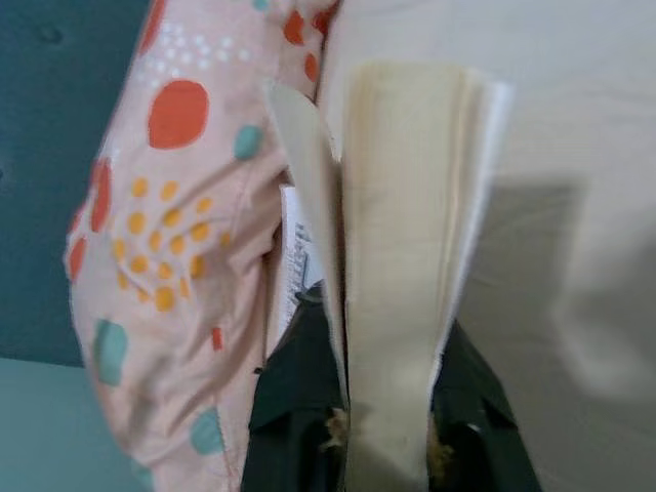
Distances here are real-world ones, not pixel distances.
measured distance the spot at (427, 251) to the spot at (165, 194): 276 mm
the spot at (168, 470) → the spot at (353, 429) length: 270 mm
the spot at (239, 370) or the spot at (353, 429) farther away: the spot at (239, 370)
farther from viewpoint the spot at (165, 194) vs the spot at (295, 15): the spot at (295, 15)
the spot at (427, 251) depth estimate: 68 mm
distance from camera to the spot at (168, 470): 281 mm
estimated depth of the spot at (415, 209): 68 mm
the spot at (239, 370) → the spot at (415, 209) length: 268 mm
